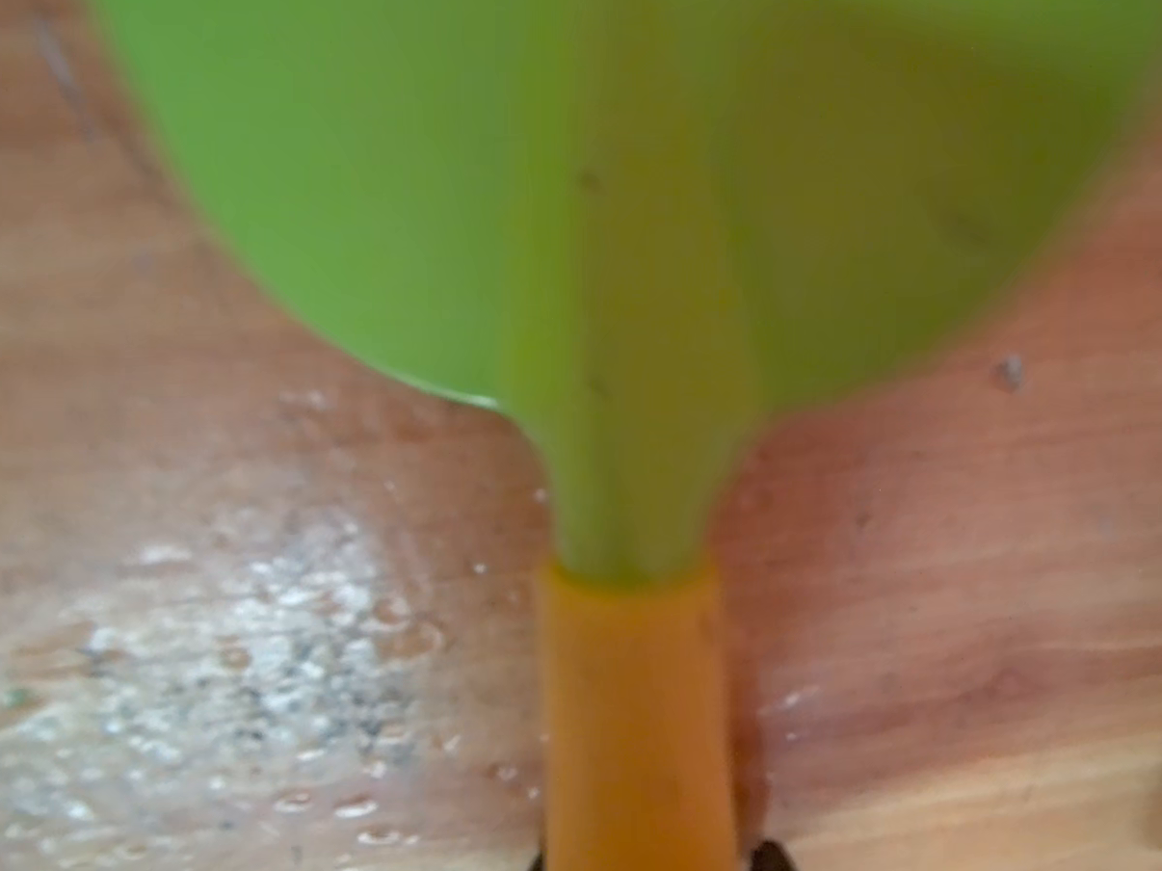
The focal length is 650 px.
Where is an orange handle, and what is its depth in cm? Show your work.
Pixel: (645, 870)
Opposite edges: (546, 837), (735, 832)
Size in pixels = √((735 − 546)² + (837 − 832)²) = 189 px
True size ≈ 1.9 cm
Depth = focal length × true size / size in pixels = 650 × 1.9 / 189 = 6.5 cm
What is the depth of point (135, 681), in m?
0.070
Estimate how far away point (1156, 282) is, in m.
0.067
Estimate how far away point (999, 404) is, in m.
0.070
